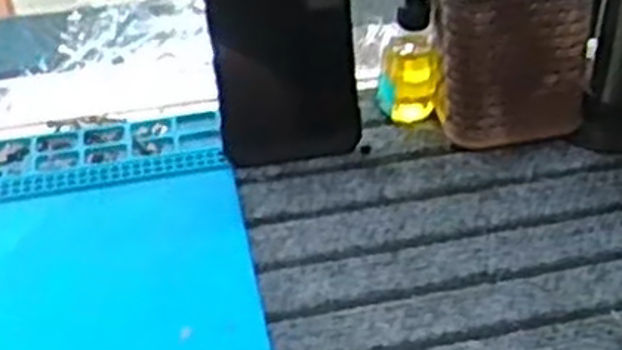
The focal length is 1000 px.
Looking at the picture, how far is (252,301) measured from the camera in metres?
0.51

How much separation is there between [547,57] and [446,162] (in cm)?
8.6

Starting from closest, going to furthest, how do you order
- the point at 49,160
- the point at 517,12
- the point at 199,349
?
the point at 199,349 < the point at 517,12 < the point at 49,160

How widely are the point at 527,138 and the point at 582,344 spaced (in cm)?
15.8

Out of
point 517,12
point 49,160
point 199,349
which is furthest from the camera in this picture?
point 49,160

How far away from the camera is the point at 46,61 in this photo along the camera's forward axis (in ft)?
2.47

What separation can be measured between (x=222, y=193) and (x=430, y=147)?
12.9cm

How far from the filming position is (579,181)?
576 mm

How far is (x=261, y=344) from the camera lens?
1.613 feet

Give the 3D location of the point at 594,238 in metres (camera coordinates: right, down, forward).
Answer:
(0.156, 0.035, 0.540)

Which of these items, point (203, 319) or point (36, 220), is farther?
point (36, 220)

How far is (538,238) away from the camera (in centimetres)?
54.3

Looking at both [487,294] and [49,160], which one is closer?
[487,294]

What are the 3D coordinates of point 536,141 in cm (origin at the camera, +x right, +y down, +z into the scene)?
(13.8, -2.1, 60.4)

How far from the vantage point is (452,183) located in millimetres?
581

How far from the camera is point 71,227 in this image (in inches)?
22.27

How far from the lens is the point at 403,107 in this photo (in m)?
0.63

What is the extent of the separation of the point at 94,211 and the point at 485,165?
22.6cm

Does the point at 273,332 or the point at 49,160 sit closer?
the point at 273,332

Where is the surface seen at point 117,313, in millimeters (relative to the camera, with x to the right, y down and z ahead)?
(-97, 70, 516)

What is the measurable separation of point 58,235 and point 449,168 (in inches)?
8.79

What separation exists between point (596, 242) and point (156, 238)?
24.1 cm

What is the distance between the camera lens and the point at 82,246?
0.56 m
